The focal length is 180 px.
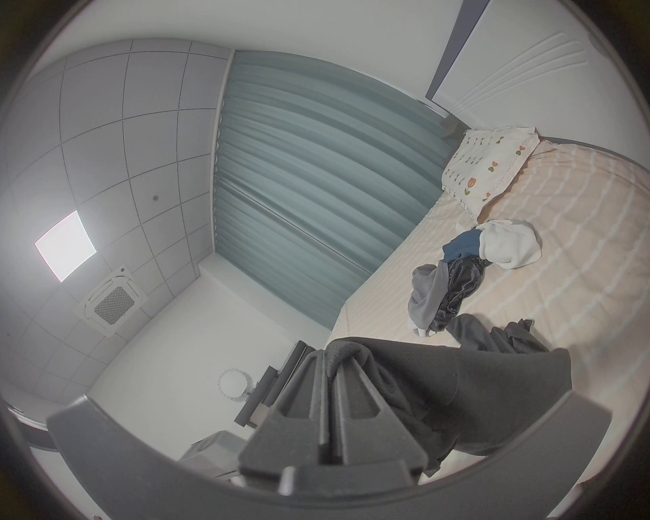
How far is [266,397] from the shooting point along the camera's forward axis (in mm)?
2058

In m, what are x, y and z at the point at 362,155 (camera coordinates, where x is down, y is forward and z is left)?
(-0.926, 1.402, -0.336)

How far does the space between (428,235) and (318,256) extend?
1.484 m

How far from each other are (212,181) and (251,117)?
1.167 metres

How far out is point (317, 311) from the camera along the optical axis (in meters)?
2.991

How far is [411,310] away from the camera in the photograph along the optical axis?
0.538 m

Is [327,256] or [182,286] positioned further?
[182,286]

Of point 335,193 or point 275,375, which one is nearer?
point 335,193

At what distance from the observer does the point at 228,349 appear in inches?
102.98

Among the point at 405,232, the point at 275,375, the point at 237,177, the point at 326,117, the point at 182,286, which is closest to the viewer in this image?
the point at 326,117

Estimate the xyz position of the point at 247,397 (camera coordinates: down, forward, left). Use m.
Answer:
(2.223, 2.242, 1.242)

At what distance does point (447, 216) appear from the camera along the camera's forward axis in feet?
2.723

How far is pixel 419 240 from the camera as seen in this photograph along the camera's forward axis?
1057 mm

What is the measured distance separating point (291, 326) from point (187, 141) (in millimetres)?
3113

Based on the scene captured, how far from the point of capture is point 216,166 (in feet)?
6.750

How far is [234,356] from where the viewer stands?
257.6 cm

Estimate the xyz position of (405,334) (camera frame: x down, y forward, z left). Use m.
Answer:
(0.302, 0.636, -0.328)

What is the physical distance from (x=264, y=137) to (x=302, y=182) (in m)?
0.665

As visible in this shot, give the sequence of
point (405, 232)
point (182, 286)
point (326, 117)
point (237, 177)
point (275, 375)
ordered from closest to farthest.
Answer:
point (326, 117) < point (405, 232) < point (237, 177) < point (275, 375) < point (182, 286)

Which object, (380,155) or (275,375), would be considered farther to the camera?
(275,375)

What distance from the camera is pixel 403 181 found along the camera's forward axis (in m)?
1.399

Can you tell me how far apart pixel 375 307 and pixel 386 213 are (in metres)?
0.955

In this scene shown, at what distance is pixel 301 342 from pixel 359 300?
1844 mm
